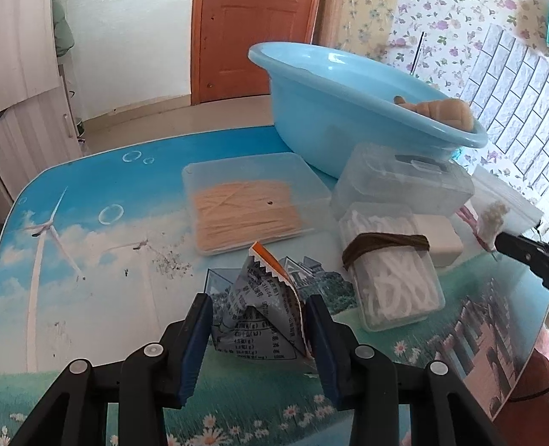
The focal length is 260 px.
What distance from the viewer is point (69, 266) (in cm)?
13.2

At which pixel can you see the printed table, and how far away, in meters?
(85, 289), 0.124 meters

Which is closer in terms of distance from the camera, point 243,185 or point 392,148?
point 392,148

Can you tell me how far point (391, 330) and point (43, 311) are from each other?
214 mm

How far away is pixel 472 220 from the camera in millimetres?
234

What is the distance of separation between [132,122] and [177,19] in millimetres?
653

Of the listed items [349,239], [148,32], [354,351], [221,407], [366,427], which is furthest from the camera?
[148,32]

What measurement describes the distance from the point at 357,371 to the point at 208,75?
1688mm

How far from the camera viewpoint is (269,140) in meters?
0.262

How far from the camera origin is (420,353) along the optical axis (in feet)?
0.416

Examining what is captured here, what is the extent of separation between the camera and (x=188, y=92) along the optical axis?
1.412 m

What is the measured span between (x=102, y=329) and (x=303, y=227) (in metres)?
0.144

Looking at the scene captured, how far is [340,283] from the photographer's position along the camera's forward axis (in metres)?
0.155

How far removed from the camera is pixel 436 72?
3.390 feet

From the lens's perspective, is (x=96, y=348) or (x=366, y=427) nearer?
(x=366, y=427)

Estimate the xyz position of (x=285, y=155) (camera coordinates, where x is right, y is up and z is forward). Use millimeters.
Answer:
(11, 63, 241)

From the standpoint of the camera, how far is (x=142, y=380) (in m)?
0.057

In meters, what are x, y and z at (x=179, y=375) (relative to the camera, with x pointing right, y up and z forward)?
(-0.028, -0.045, 0.064)
